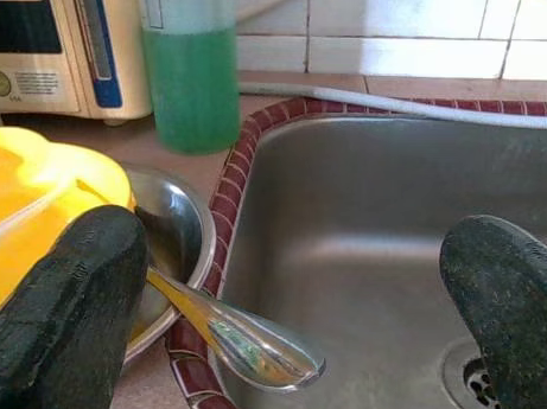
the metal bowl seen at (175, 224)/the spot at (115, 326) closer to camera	spot at (115, 326)
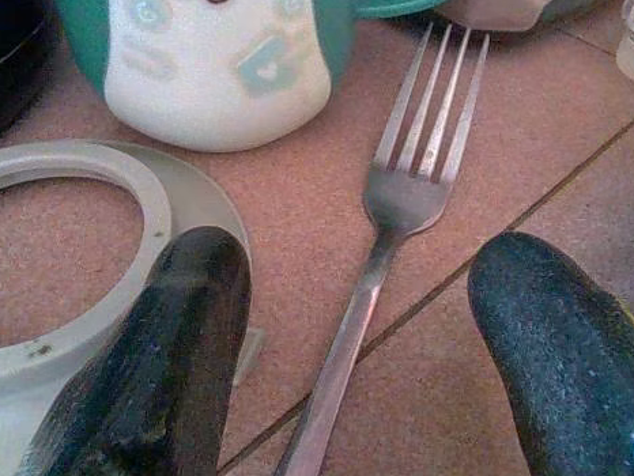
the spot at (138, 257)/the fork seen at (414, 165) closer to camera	spot at (138, 257)
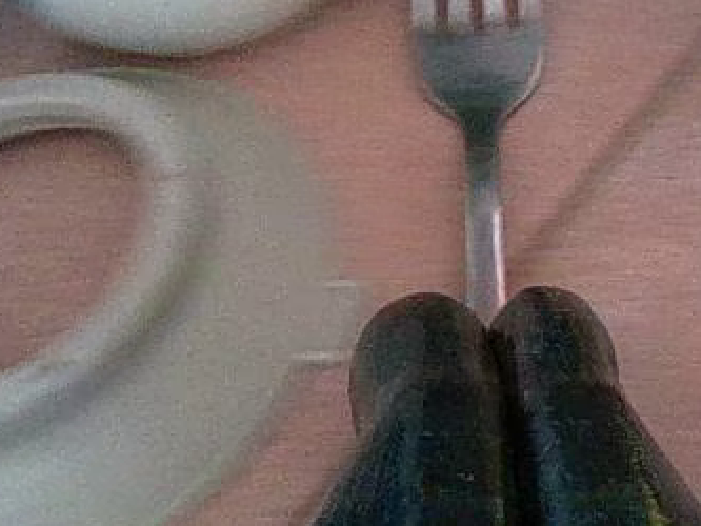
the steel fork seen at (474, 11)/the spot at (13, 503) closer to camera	spot at (13, 503)
